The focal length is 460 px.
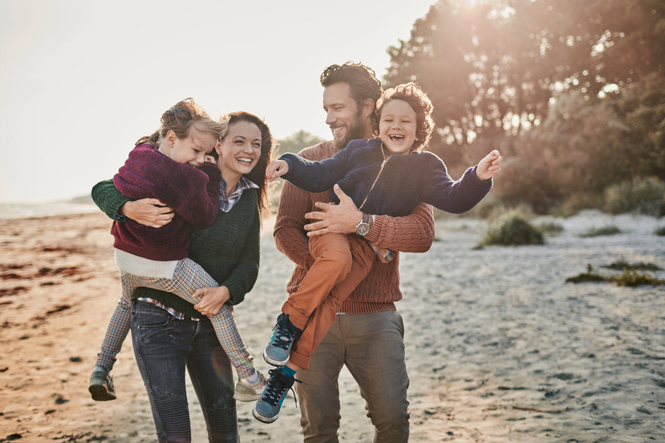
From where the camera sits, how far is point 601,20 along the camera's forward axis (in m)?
22.2

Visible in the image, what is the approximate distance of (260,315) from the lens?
302 inches

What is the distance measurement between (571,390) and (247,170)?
396 cm

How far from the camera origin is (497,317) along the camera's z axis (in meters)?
7.18

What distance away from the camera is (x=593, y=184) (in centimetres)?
1653

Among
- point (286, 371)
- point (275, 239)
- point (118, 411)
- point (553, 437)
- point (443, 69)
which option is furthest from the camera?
point (443, 69)

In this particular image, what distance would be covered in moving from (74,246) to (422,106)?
13557mm

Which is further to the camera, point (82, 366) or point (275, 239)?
point (82, 366)

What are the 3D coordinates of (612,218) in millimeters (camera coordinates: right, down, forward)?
(8316, -93, 13771)

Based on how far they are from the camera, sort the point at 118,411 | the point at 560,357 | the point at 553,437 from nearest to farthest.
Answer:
the point at 553,437 < the point at 118,411 < the point at 560,357

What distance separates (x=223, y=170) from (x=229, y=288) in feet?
2.31

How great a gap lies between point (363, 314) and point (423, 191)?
2.56 ft

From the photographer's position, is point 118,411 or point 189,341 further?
point 118,411

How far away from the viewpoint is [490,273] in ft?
32.8

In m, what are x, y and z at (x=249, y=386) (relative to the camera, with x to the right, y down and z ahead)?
(-0.46, 0.91, 2.56)

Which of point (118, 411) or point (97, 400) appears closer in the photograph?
point (97, 400)

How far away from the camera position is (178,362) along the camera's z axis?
238 centimetres

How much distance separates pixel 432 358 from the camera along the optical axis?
5.80 metres

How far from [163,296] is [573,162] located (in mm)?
17889

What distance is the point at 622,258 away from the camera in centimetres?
943

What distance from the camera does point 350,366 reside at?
2.59m

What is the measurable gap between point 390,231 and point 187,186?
1071 millimetres

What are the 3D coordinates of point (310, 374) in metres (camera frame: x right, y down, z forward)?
(-0.12, 0.84, 2.55)
